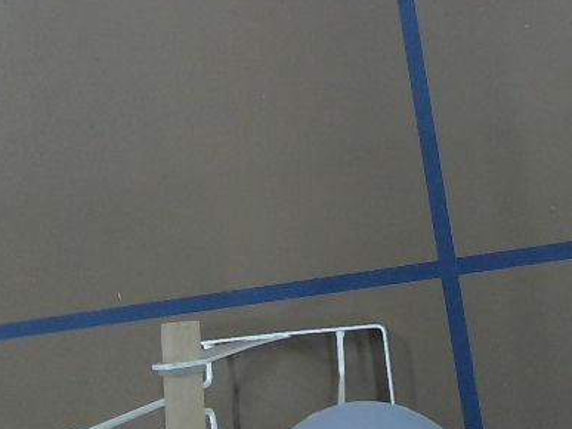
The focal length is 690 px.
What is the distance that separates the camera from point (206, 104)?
0.416 m

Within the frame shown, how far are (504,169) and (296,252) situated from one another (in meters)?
0.128

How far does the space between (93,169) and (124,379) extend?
5.02 inches

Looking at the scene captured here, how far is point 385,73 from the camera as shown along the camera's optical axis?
400mm

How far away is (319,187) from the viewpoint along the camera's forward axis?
401mm

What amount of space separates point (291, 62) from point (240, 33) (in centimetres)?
3.7

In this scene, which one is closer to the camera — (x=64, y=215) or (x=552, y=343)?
(x=552, y=343)

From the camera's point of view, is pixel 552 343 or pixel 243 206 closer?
pixel 552 343

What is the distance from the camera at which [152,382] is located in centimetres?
40.6

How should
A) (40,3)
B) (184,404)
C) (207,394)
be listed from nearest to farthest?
(184,404) → (207,394) → (40,3)

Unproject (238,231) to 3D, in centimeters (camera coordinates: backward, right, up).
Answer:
(-40.6, -2.8, -1.0)

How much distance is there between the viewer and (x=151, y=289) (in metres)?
0.412

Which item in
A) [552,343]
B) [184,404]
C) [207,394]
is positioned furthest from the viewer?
[207,394]

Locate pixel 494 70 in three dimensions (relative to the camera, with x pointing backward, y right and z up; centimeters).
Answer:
(-38.9, 12.0, 8.3)

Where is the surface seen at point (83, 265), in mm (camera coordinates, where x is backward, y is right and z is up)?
(-420, -122, -31)

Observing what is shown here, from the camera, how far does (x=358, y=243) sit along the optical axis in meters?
0.394

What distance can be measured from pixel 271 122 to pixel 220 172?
4.2cm

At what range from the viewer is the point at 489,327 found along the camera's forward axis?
0.378m

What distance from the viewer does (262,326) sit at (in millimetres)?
399

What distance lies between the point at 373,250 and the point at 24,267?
21.2 centimetres

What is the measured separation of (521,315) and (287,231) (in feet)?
0.461

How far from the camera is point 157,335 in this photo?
40.9cm

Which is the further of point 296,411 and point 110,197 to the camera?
point 110,197
